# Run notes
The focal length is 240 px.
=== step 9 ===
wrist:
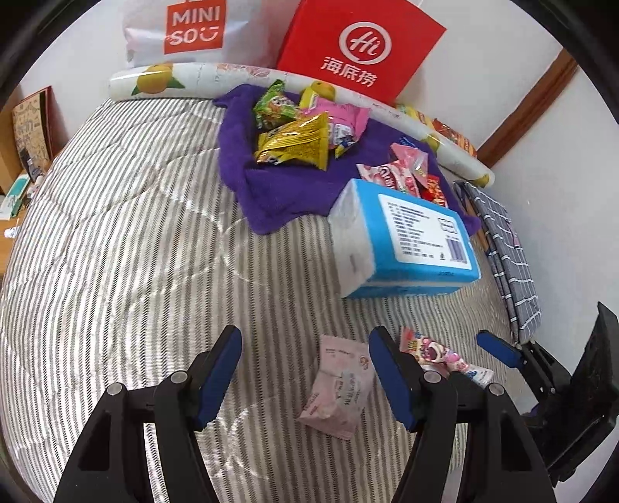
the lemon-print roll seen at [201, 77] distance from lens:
23 centimeters
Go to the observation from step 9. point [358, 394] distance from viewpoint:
16 centimeters
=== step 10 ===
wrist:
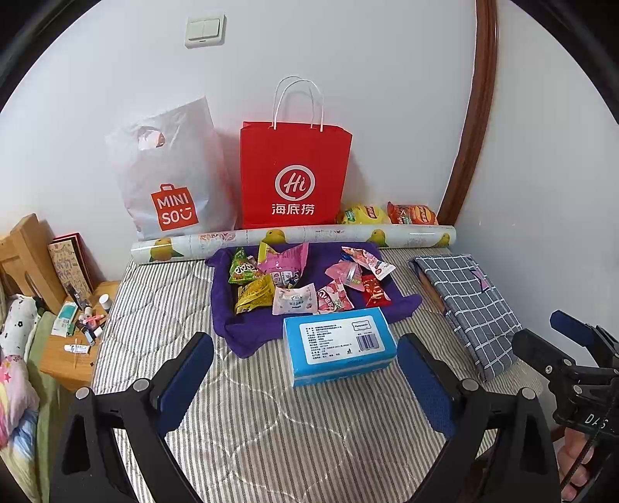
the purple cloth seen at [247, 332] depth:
34 centimeters
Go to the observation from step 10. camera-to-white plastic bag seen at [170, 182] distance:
38 centimeters
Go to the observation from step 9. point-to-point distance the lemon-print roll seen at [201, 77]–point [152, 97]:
9 centimeters
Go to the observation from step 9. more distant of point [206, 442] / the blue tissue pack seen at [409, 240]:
the blue tissue pack seen at [409, 240]
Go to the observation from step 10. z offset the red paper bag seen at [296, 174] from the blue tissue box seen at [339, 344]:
15 centimeters
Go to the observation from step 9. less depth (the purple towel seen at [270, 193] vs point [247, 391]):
point [247, 391]
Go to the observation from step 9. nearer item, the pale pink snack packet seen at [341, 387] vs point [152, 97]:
the pale pink snack packet seen at [341, 387]
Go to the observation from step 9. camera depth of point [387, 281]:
17 centimeters
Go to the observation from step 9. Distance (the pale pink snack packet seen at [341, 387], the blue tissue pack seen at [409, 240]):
13 centimeters
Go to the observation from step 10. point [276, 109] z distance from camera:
46 centimeters
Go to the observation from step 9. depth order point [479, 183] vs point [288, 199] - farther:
point [479, 183]
